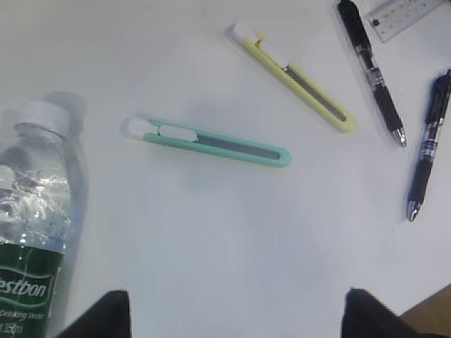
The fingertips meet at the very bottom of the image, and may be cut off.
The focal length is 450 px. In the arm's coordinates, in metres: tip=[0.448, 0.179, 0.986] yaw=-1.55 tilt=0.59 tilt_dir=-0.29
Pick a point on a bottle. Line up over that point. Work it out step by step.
Bottle: pixel (8, 250)
Spot straight below the gripper: (174, 301)
Offset right in the picture: about -0.099 m
Offset up in the picture: about 0.030 m
Picture right, in the arm's axes = (cos(yaw), sin(yaw)) = (cos(-1.55), sin(-1.55)) = (0.021, -1.000)
Picture up, in the arm's axes = (-sin(yaw), cos(yaw)) = (1.000, 0.021)
Move = offset right * picture right + offset up * picture up = -0.099 * (0.021, -1.000) + 0.030 * (1.000, 0.021) = (0.028, 0.100) m
Goal = tip + move = (0.448, 0.179) + (0.028, 0.100) = (0.476, 0.279) m
Length of the move = sqrt(0.028^2 + 0.100^2) = 0.104 m
Lined up before the move (within 0.02 m)? 0.104 >= 0.02, so no
